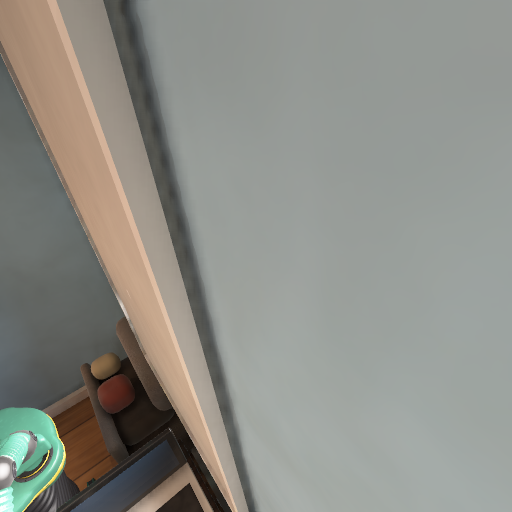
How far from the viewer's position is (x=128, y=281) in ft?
2.310

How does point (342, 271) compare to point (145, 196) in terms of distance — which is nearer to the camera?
point (342, 271)

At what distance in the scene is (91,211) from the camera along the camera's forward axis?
71.5 centimetres

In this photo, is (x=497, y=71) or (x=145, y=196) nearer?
(x=497, y=71)

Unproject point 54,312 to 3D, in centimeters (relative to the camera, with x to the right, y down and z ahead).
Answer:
(-136.9, 38.4, 205.7)

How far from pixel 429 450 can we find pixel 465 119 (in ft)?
0.551

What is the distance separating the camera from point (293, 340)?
0.241 metres

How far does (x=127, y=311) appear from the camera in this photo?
4.212 ft

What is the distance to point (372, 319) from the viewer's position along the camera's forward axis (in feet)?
0.519

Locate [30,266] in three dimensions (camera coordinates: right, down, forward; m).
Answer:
(-1.375, 0.064, 1.846)

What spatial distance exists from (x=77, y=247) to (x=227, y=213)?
2067 millimetres

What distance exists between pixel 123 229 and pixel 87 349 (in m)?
2.327

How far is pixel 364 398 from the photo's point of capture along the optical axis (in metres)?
0.195

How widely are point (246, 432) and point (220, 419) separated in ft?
0.181

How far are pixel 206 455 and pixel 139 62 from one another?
1.192m

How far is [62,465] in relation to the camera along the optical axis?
1.129 metres

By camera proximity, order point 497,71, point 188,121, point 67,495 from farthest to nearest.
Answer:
1. point 67,495
2. point 188,121
3. point 497,71

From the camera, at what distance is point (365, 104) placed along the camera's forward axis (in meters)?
0.113

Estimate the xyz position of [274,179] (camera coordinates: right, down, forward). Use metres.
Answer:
(0.011, -0.044, 0.175)

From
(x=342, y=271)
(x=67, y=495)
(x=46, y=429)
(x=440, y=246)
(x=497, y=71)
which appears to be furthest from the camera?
(x=67, y=495)

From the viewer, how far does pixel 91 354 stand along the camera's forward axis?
2.380 meters

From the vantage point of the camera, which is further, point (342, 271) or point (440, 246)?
point (342, 271)

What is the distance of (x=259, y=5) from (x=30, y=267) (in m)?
2.208
